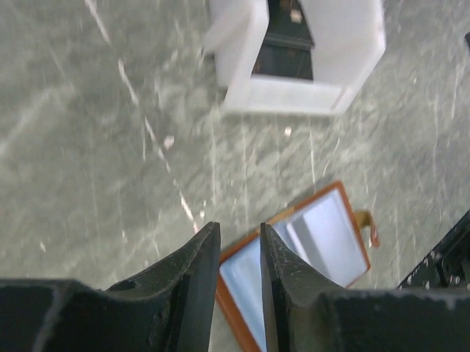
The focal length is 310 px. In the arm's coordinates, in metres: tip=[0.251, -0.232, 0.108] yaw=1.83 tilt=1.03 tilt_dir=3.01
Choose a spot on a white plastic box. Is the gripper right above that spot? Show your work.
White plastic box: pixel (346, 29)
Spot straight below the gripper: (184, 222)
Error right in the image ≈ 0.117 m
Error up in the image ≈ 0.159 m
Image right, in the arm's axes = (cos(yaw), sin(yaw)) = (cos(1.83), sin(1.83)) = (-0.256, 0.967)
Image up, in the arm's axes = (-sin(yaw), cos(yaw)) = (-0.967, -0.256)
Move = error right × image right + error up × image up = 0.117 × (-0.256, 0.967) + 0.159 × (-0.967, -0.256) = (-0.184, 0.072) m
Goal = tip + move = (0.251, -0.232) + (-0.184, 0.072) = (0.067, -0.160) m
Length of the move = √((-0.184)² + 0.072²) = 0.198 m
Lined up (within 0.02 m)? 0.198 ≥ 0.02, so no
